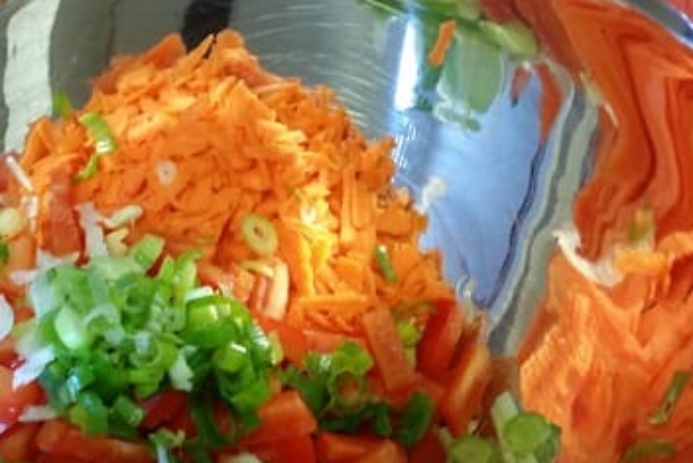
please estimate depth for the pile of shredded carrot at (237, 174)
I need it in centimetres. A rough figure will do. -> around 55 centimetres
